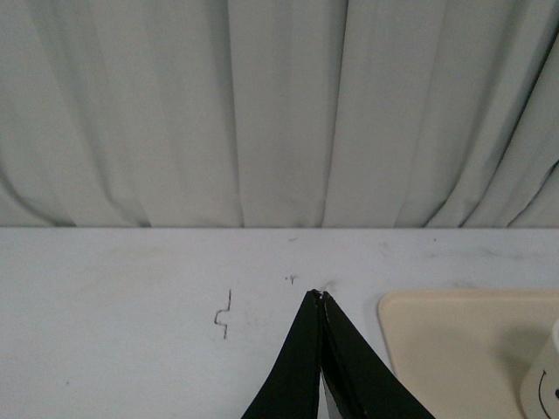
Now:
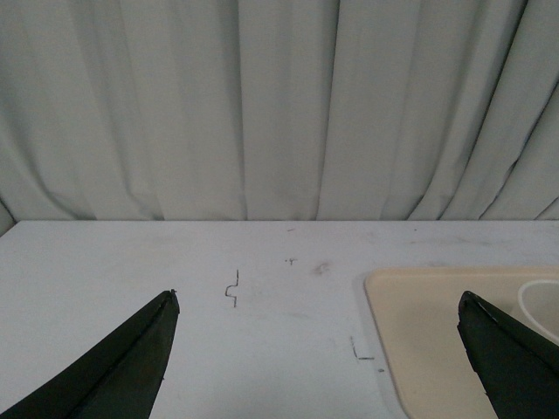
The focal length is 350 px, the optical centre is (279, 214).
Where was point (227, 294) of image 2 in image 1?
[217, 322]
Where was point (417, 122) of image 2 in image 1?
[441, 117]
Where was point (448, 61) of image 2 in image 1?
[483, 42]
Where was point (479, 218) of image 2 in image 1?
[509, 225]
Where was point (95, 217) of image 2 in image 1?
[74, 224]
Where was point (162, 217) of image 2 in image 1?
[149, 224]
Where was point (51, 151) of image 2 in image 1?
[17, 151]
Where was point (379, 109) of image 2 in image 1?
[397, 102]
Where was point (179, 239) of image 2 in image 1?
[166, 251]
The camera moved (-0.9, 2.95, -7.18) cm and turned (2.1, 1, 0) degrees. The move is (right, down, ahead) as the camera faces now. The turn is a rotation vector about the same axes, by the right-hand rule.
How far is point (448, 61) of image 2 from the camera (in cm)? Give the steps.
Match in image 1: (483, 42)
Lens distortion: small
Corrected for the turn = (483, 42) rotated by (-2.1, -1, 0) degrees = (472, 59)
Shift in x = 472 - 448 = 24 px
Pixels from centre = 472 - 279 = 193 px
Depth = (focal length × move right - pixels from centre × move ahead) / shift = (350 × (-0.9) - 193 × (-7.18)) / 24 = (-315 - (-1385.74)) / 24 = 1070.74 / 24 = 44.6 cm
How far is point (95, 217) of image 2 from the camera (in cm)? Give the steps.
Match in image 1: (74, 224)
Lens distortion: small
Corrected for the turn = (74, 224) rotated by (-2.1, -1, 0) degrees = (65, 237)
Shift in x = 65 - 95 = -30 px
Pixels from centre = 65 - 279 = -214 px
Depth = (focal length × move right - pixels from centre × move ahead) / shift = (350 × (-0.9) - (-214) × (-7.18)) / (-30) = (-315 - 1536.52) / (-30) = -1851.52 / (-30) = 61.7 cm
